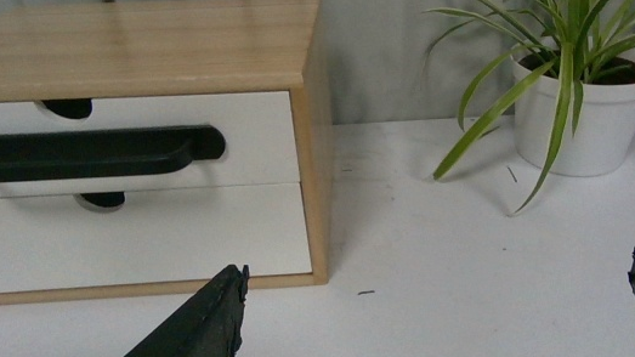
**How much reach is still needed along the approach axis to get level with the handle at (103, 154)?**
21.9 centimetres

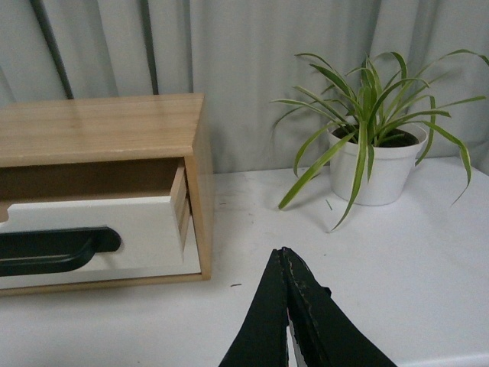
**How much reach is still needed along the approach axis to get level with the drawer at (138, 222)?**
14.1 centimetres

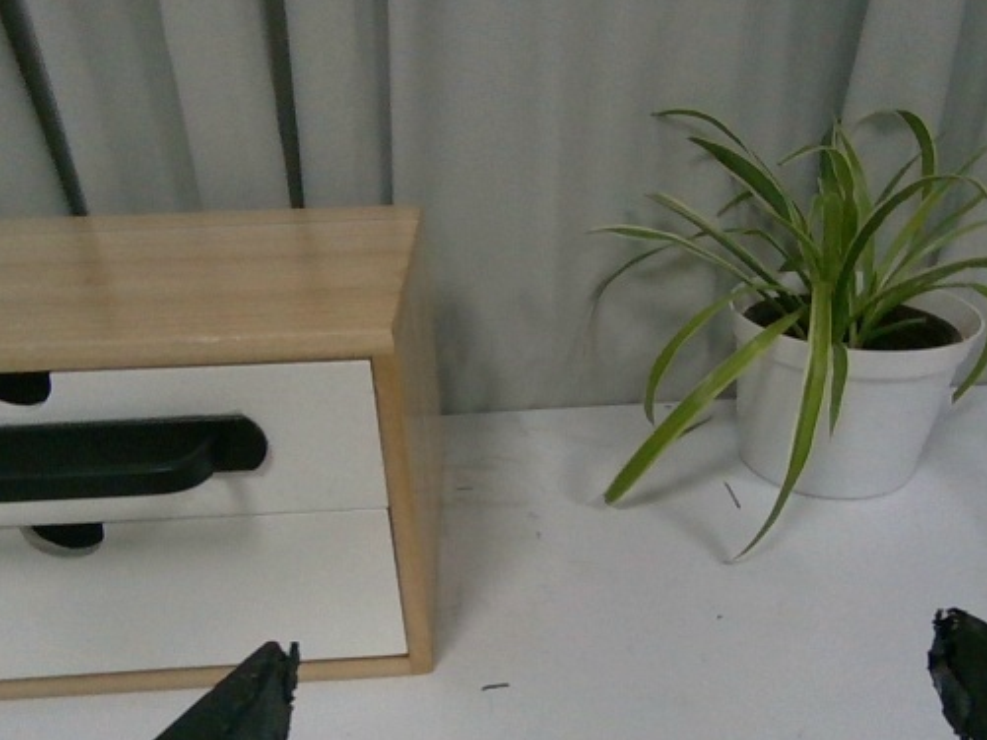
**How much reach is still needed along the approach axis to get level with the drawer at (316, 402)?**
24.8 centimetres

